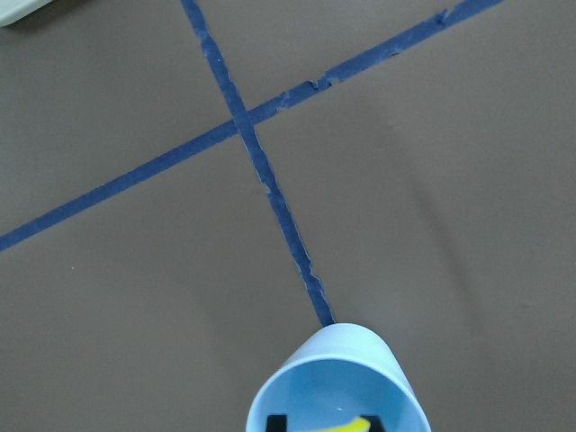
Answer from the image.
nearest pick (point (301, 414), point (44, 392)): Point (301, 414).
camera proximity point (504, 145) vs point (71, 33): Point (504, 145).
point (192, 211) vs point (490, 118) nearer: Point (490, 118).
